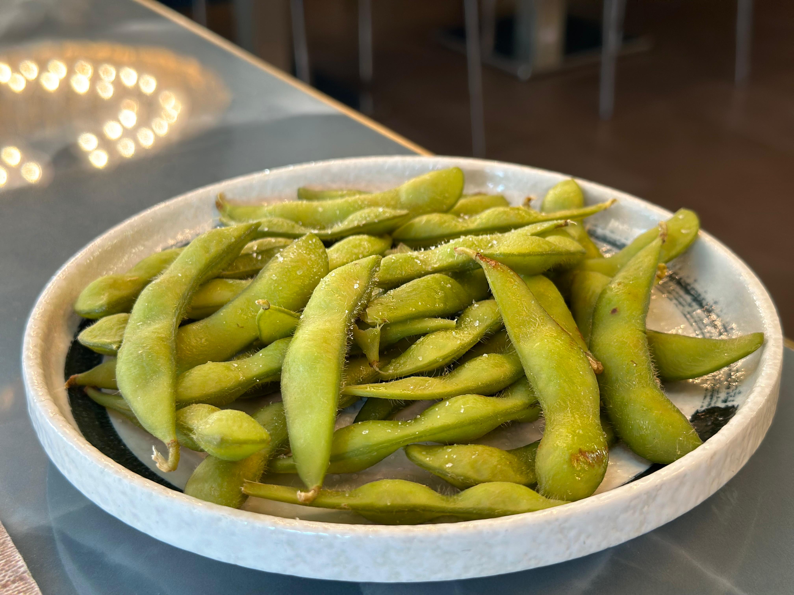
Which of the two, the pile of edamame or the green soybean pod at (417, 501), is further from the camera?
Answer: The pile of edamame.
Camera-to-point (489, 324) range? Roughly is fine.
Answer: Approximately 29 cm.
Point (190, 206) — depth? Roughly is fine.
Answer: Approximately 37 cm.
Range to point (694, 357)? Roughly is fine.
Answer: Approximately 29 cm.
